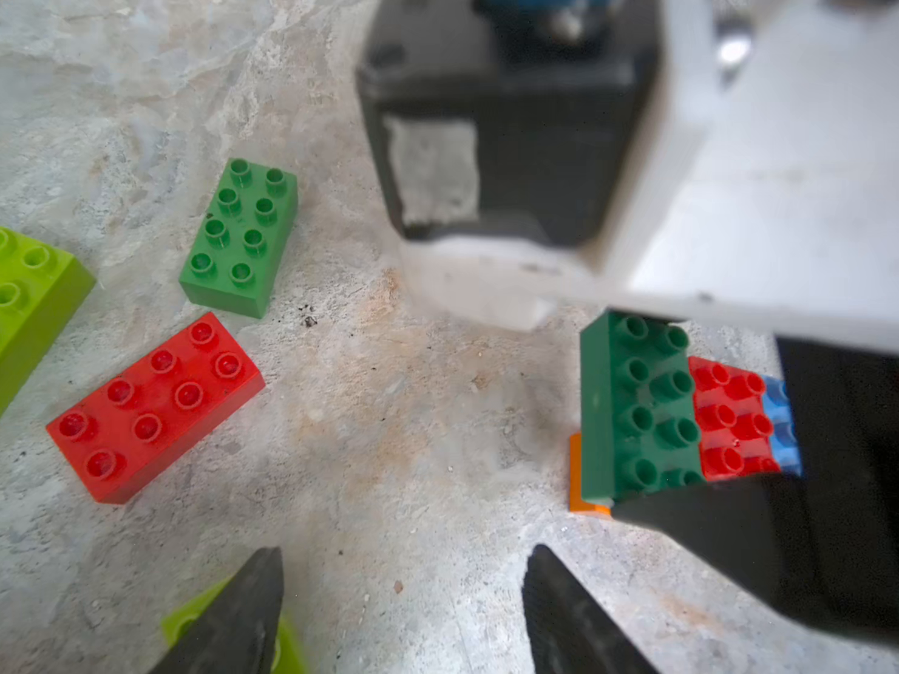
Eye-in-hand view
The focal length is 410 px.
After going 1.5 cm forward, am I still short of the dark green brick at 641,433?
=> yes
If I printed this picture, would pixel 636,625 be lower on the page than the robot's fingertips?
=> Yes.
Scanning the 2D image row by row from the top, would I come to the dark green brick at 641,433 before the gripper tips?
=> Yes.
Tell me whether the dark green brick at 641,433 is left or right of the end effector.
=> I'm going with right.
